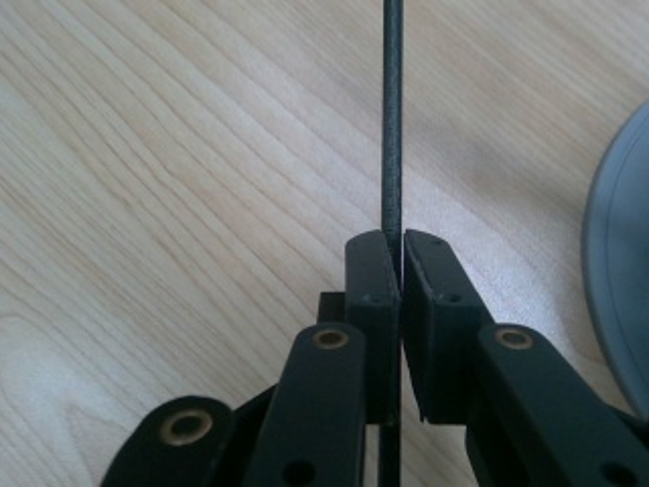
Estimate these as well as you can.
depth of the point at [122, 59] (cm): 17.6
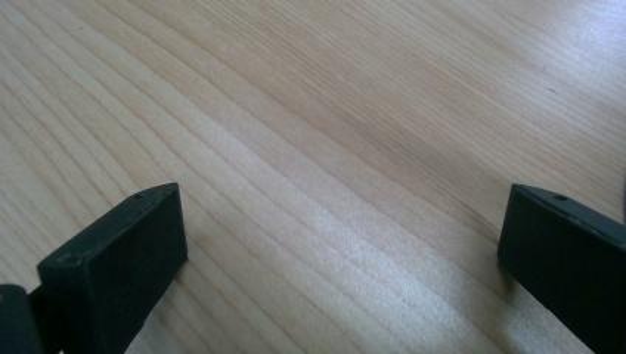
depth of the point at [207, 220] (cm): 10.0
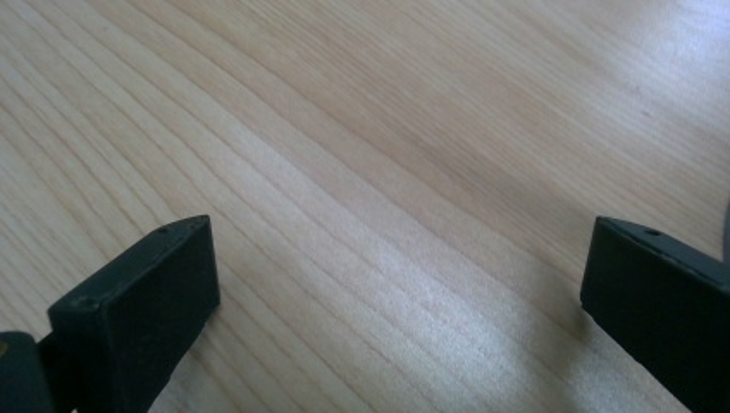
depth of the point at [186, 267] (cm): 7.2
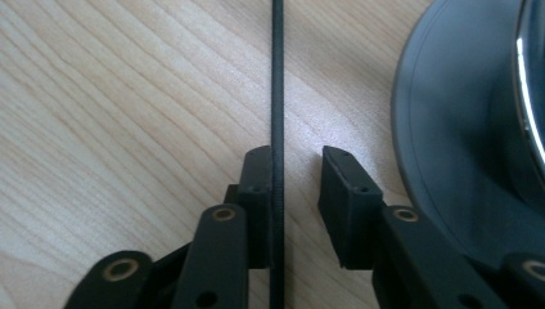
depth of the point at [283, 294] (cm): 10.6
